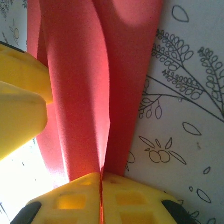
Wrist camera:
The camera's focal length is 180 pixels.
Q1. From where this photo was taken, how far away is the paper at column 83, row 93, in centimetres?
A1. Seen from the camera, the paper at column 83, row 93 lies at a depth of 8.7 centimetres.

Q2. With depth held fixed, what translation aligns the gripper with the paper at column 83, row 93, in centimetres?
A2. The in-plane displacement between the gripper axis and the paper at column 83, row 93 amounts to 0.8 centimetres left and 4.3 centimetres up.

